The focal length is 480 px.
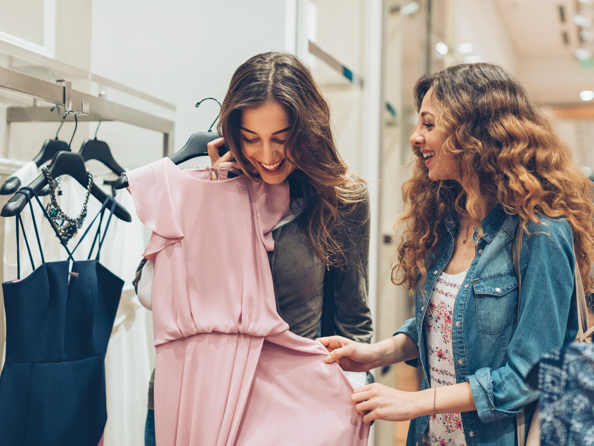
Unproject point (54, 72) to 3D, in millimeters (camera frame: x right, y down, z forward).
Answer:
(-691, -428, 1376)

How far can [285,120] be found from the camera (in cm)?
111

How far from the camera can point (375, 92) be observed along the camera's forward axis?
112 inches

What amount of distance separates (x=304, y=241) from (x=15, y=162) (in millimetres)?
905

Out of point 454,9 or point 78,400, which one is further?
point 454,9

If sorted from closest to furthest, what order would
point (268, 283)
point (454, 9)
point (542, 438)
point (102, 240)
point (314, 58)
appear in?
1. point (542, 438)
2. point (268, 283)
3. point (102, 240)
4. point (314, 58)
5. point (454, 9)

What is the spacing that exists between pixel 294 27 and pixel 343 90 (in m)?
0.92

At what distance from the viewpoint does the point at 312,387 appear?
3.54 feet

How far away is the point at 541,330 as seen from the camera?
93 cm

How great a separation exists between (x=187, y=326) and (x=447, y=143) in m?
0.70

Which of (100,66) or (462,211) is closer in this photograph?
(462,211)

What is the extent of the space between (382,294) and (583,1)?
3.50 m

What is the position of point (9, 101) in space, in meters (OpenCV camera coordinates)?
(-0.90, -0.38, 1.51)

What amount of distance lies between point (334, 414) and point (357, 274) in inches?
15.1

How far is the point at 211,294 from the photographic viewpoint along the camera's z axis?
1.09 metres

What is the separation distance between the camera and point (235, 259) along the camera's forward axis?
1.11 meters

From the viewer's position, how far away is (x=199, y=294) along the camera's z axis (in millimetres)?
1081

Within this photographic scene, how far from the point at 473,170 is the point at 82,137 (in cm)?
148

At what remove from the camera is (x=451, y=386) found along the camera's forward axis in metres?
1.01

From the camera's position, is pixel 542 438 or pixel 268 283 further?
pixel 268 283

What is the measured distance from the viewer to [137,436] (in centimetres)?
151

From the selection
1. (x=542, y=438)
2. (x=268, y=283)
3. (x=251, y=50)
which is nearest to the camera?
(x=542, y=438)

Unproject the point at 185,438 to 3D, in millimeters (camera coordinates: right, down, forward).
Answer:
(-239, 463, 1038)
